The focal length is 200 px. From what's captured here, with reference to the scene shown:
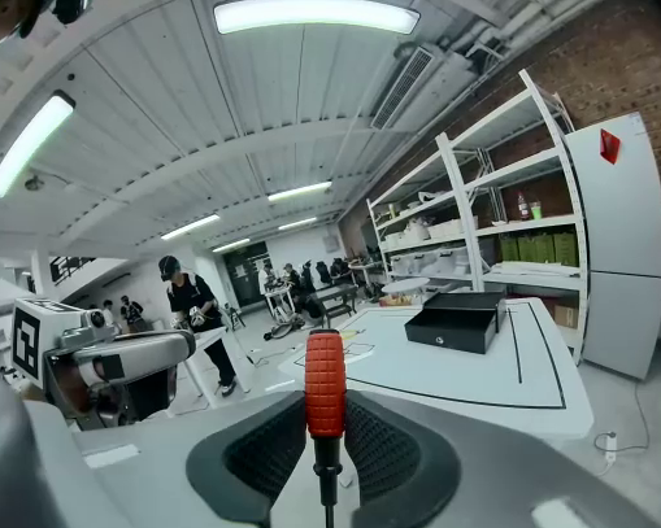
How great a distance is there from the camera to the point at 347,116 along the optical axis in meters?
2.44

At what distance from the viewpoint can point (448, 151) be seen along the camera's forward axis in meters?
1.66

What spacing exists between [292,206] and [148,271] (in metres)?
4.51

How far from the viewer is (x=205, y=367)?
252.2 cm

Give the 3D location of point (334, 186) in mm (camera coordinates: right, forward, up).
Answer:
(102, 4866, 1970)

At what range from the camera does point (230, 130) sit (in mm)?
2035

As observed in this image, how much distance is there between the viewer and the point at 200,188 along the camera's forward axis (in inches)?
115.70

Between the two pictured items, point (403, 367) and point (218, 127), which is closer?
point (403, 367)

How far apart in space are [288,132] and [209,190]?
1798mm

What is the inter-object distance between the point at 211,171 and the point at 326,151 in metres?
1.92

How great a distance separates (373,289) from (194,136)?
13.134 ft

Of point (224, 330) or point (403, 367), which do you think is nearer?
point (403, 367)

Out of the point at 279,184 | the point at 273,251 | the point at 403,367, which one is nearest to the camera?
the point at 403,367

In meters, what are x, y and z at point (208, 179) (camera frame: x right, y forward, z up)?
(-1.927, 2.775, 1.411)

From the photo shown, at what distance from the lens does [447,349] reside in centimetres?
46.1

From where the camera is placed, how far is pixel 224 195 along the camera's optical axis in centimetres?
350.6

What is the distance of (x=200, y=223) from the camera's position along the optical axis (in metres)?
3.31

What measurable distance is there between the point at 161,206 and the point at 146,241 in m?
1.66

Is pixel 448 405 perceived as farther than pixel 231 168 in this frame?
No

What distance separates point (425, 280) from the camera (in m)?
1.85

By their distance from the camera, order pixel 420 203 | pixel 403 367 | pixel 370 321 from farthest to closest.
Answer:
pixel 420 203
pixel 370 321
pixel 403 367

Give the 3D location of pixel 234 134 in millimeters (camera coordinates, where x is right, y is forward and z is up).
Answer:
(-1166, 2125, 1658)

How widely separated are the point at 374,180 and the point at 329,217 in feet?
6.11
